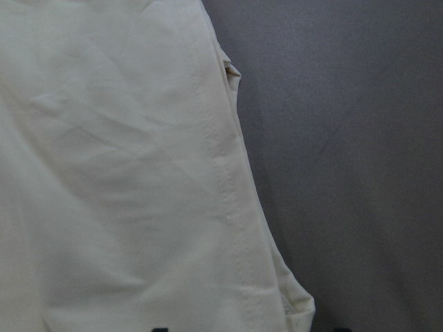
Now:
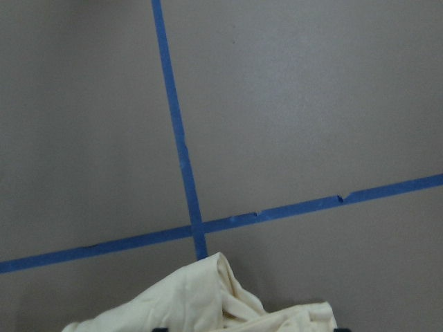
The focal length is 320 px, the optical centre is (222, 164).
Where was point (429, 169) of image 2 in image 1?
out of view
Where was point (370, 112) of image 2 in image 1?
out of view
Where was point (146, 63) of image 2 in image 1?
out of view
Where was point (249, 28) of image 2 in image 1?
out of view
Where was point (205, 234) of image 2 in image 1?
out of view
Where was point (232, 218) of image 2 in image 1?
out of view
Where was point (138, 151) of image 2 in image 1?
out of view
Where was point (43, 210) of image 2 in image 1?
out of view
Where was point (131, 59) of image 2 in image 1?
out of view
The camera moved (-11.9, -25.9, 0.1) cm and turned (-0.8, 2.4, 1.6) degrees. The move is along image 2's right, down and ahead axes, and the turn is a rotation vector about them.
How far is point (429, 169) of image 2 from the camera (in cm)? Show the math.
Same point in image 1: out of view, so can't triangulate
Estimated depth: about 28.4 cm
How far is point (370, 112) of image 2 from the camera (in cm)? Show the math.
Same point in image 1: out of view, so can't triangulate
Estimated depth: about 30.4 cm
